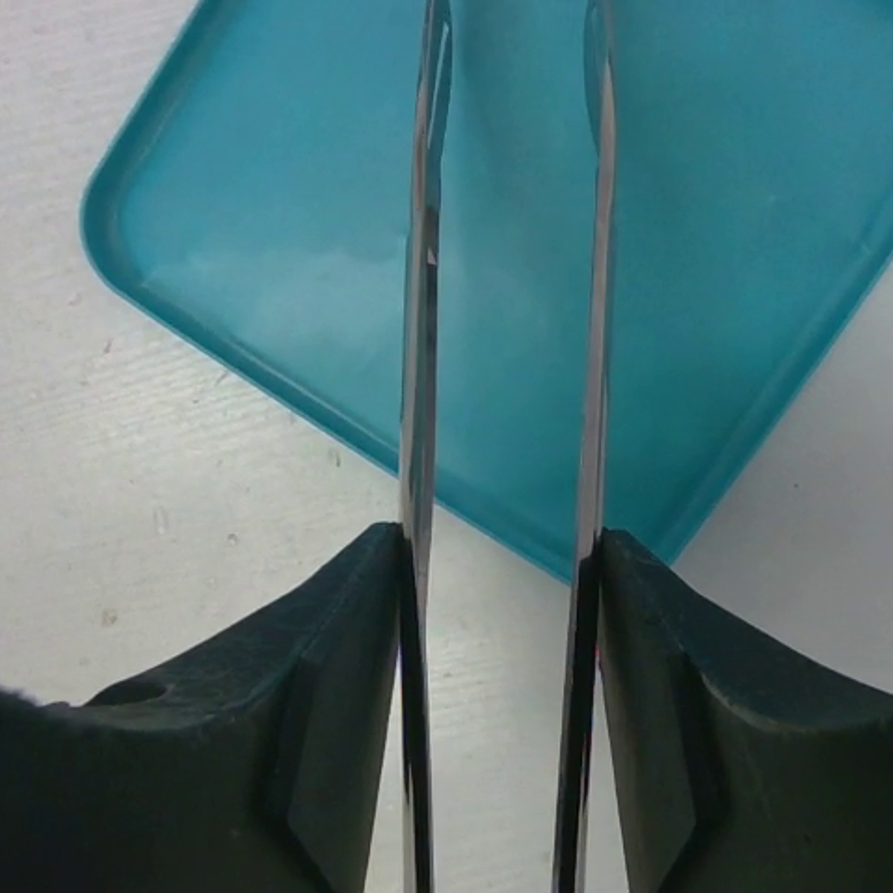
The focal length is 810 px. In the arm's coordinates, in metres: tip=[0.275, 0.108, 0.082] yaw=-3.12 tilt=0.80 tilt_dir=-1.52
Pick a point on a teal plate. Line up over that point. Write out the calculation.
Teal plate: at (800, 103)
Spot straight below the gripper: (509, 491)
Error right in the image: about 0.078 m
Error up in the image: about 0.104 m
Image right, in the arm's axes = (cos(yaw), sin(yaw)) = (cos(-3.12), sin(-3.12)) = (-1.000, -0.022)
Image up, in the arm's axes = (-sin(yaw), cos(yaw)) = (0.022, -1.000)
Move = error right * image right + error up * image up = 0.078 * (-1.000, -0.022) + 0.104 * (0.022, -1.000) = (-0.076, -0.106) m
Goal = tip + move = (0.275, 0.108) + (-0.076, -0.106) = (0.199, 0.002) m
Length of the move = sqrt((-0.076)^2 + (-0.106)^2) = 0.130 m
Already lined up (within 0.02 m)? 0.130 >= 0.02, so no
